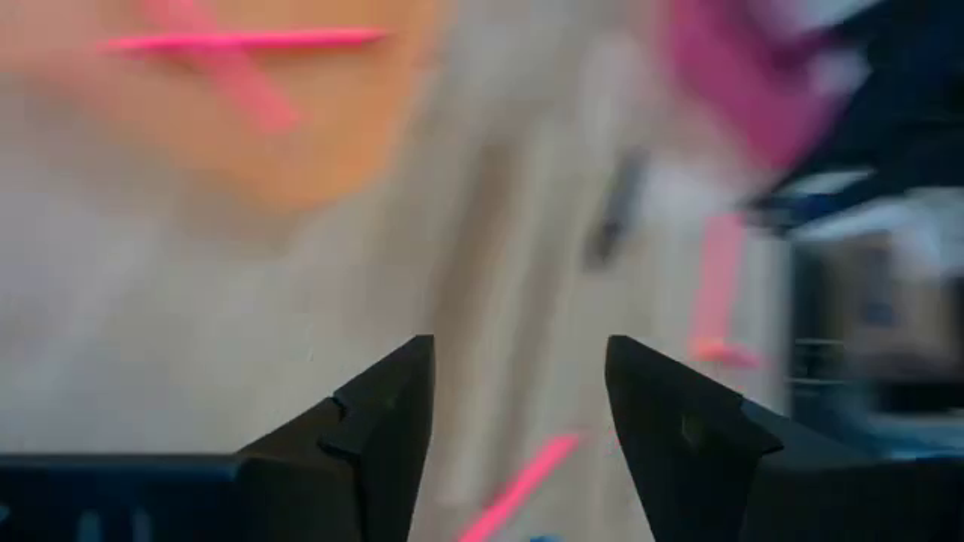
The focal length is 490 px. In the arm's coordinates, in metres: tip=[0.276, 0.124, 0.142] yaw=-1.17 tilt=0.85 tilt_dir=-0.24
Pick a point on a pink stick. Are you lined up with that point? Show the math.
Pink stick: pixel (561, 446)
Where the gripper would land, going straight down: (320, 394)
Offset right in the picture: about 0.160 m
Offset up in the picture: about -0.028 m
Picture right, in the arm's axes = (cos(yaw), sin(yaw)) = (cos(-1.17), sin(-1.17)) = (0.390, -0.921)
Picture up, in the arm's axes = (-sin(yaw), cos(yaw)) = (0.921, 0.390)
Move = offset right * picture right + offset up * picture up = 0.160 * (0.390, -0.921) + (-0.028) * (0.921, 0.390) = (0.037, -0.158) m
New position = tip + move = (0.276, 0.124) + (0.037, -0.158) = (0.313, -0.034) m
Length of the move = sqrt(0.037^2 + (-0.158)^2) = 0.162 m
Lined up (within 0.02 m)? 0.162 >= 0.02, so no
